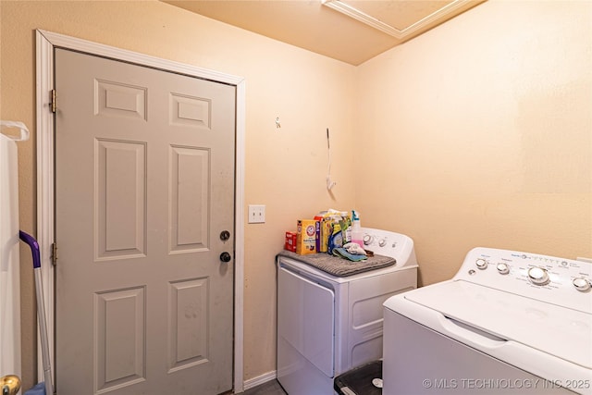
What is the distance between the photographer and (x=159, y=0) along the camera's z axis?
148 cm

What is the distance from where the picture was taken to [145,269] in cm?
147

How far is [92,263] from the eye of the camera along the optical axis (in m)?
1.35

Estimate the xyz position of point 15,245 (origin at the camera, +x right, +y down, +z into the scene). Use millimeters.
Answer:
(-1117, 191, 1060)

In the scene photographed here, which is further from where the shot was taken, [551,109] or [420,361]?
[551,109]

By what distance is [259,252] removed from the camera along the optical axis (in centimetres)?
182

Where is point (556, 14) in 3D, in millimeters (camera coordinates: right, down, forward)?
(1169, -822, 1195)

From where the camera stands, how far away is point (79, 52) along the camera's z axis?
1302 millimetres

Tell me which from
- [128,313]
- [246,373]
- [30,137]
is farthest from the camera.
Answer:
[246,373]

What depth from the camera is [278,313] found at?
6.08 feet

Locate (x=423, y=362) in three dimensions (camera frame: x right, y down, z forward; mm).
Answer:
(433, 560, 906)

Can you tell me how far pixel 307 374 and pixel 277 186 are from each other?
117cm

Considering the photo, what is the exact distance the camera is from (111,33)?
138cm

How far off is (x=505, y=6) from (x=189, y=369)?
2626 mm

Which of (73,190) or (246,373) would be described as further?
(246,373)

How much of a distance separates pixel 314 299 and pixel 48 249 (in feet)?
4.32

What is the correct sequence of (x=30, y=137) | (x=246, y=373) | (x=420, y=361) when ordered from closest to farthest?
(x=420, y=361) → (x=30, y=137) → (x=246, y=373)

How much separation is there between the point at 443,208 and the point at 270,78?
55.6 inches

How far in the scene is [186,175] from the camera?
1569 millimetres

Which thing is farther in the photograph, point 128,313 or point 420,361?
point 128,313

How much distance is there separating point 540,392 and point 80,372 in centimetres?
184

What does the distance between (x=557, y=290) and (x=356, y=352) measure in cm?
88

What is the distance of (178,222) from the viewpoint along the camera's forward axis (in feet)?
5.09
